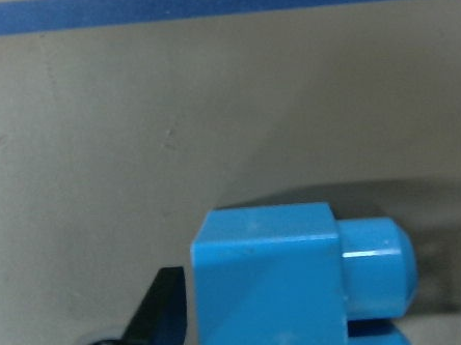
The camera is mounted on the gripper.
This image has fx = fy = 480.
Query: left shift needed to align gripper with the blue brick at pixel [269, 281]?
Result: yes
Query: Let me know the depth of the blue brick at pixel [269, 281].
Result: about 0.121 m
